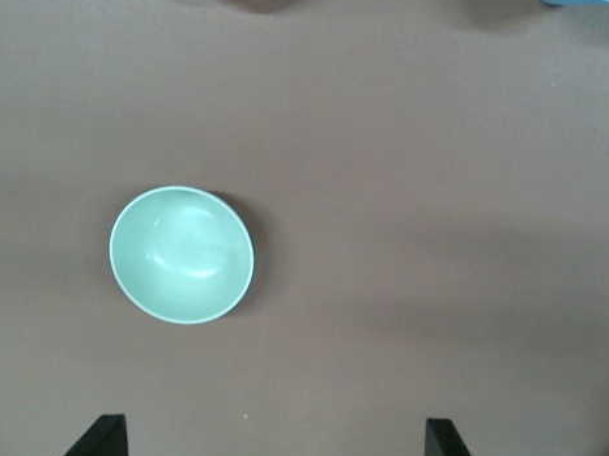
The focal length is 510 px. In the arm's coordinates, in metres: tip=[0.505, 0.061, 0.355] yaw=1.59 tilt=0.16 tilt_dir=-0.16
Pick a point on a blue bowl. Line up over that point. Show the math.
Blue bowl: pixel (182, 248)
Spot straight below the gripper: (309, 207)
Gap right in the image ≈ -0.131 m
Gap up in the image ≈ -0.041 m
Image right, in the arm's axes = (cos(yaw), sin(yaw)) = (cos(1.59), sin(1.59)) = (-0.019, 1.000)
Image up, in the arm's axes = (-sin(yaw), cos(yaw)) = (-1.000, -0.019)
Move = gap right * image right + gap up * image up = -0.131 * (-0.019, 1.000) + (-0.041) * (-1.000, -0.019) = (0.043, -0.130) m
New position = tip + move = (0.505, 0.061) + (0.043, -0.130) = (0.548, -0.069) m
Distance to move = sqrt(0.043^2 + (-0.130)^2) = 0.137 m
Lined up before moving (within 0.02 m)? 0.137 >= 0.02, so no
